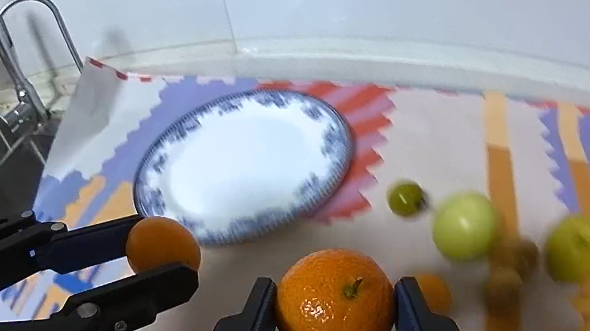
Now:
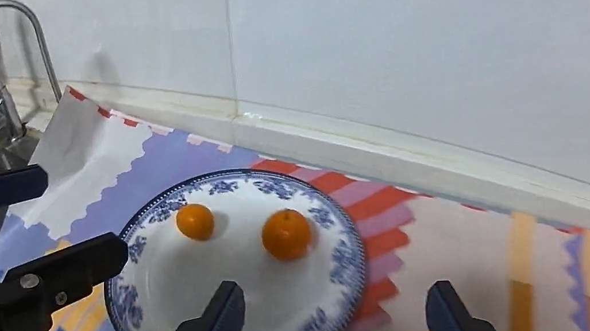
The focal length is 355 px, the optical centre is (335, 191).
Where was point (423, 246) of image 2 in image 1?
[403, 126]
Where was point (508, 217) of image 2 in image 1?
[481, 97]
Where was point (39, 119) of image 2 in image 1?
[61, 102]
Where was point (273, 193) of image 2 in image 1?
[272, 104]
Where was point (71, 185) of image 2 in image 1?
[99, 137]
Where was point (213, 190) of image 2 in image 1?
[222, 111]
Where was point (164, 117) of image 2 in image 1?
[174, 67]
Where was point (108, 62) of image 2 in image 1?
[121, 36]
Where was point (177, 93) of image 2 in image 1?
[183, 46]
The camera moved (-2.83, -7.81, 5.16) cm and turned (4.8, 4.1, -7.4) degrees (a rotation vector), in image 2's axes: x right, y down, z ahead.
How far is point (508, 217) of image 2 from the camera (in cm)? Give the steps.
In image 1: (481, 97)
Lens distortion: too large to triangulate
Estimated depth ≈ 32.1 cm
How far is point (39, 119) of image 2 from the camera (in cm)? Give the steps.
In image 1: (61, 102)
Lens distortion: too large to triangulate
Estimated depth ≈ 47.1 cm
